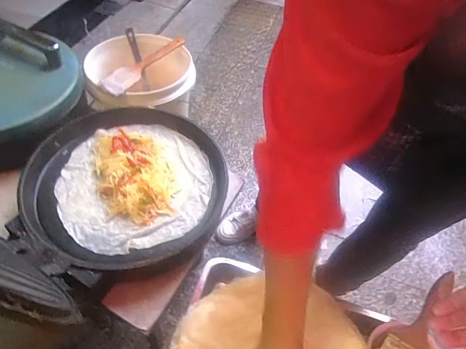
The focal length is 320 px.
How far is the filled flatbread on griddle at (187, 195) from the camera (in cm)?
59.0
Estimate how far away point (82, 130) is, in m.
0.56
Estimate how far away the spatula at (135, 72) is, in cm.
76.7
